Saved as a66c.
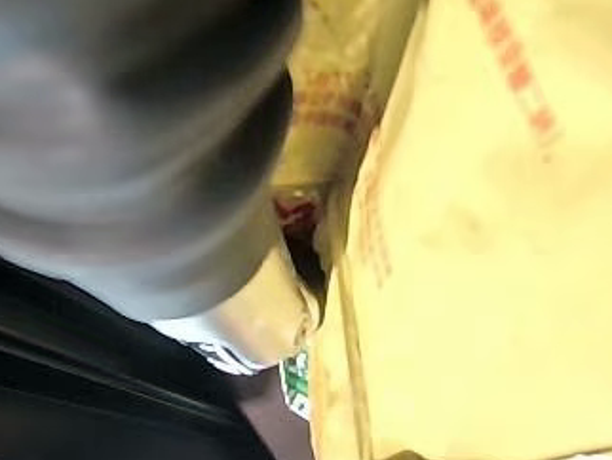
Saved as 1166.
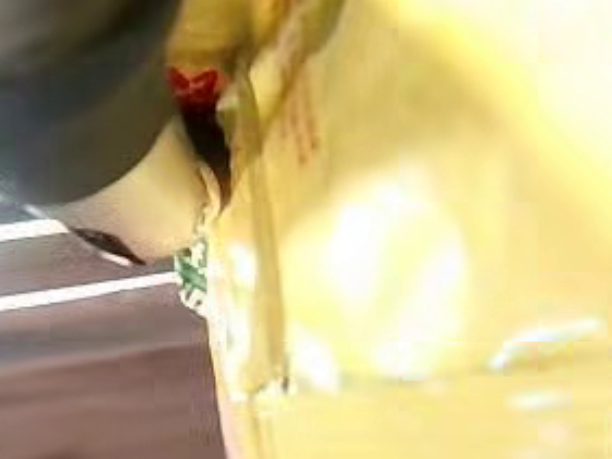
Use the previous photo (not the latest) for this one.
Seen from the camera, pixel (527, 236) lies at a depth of 10.8 centimeters.
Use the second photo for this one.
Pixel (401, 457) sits 12.1 centimeters from the camera.
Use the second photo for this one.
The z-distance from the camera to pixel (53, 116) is 10.0 centimeters.
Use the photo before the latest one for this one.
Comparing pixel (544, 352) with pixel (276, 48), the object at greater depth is pixel (544, 352).
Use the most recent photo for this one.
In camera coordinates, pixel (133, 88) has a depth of 10.5 centimeters.
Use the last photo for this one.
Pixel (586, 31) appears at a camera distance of 10.4 centimeters.
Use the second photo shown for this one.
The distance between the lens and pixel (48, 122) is 10.1 centimeters.
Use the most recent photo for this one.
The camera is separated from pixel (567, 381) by 10.6 centimeters.
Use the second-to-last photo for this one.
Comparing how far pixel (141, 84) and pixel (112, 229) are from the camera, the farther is pixel (112, 229).
